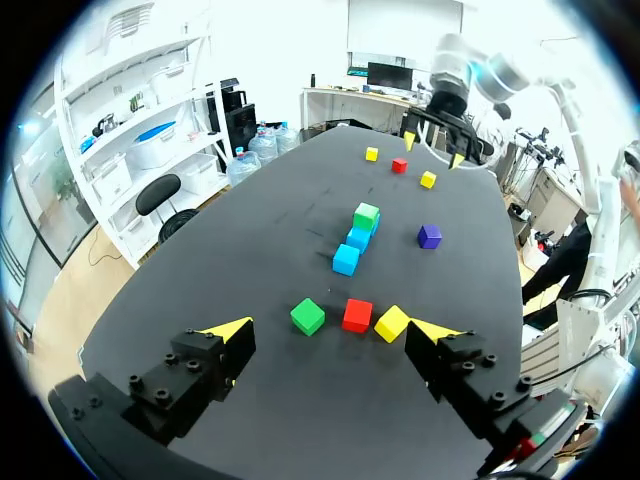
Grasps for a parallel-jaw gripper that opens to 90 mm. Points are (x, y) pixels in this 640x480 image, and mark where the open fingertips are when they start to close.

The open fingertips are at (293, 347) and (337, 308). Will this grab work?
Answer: Yes

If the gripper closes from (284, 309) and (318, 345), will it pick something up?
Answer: Yes

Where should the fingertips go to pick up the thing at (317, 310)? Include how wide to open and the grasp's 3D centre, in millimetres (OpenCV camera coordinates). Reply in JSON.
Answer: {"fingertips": [[287, 336], [328, 305]], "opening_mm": 68, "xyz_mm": [-26, 95, 250]}

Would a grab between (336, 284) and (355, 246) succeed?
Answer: No

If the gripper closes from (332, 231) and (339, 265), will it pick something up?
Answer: No

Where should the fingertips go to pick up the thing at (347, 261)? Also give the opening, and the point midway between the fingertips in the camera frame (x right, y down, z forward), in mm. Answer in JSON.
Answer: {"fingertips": [[329, 258], [362, 269]], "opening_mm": 52, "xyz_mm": [24, 29, 311]}

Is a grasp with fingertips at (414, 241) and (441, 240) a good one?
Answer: Yes

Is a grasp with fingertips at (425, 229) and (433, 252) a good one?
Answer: Yes

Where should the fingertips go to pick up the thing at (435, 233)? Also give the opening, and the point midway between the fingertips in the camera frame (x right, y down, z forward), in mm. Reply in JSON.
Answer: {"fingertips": [[416, 230], [427, 251]], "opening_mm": 52, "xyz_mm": [163, -7, 348]}

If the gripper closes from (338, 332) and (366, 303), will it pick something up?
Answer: Yes

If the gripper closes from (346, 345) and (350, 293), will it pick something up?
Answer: Yes

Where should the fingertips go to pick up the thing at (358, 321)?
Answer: [[352, 343], [358, 297]]

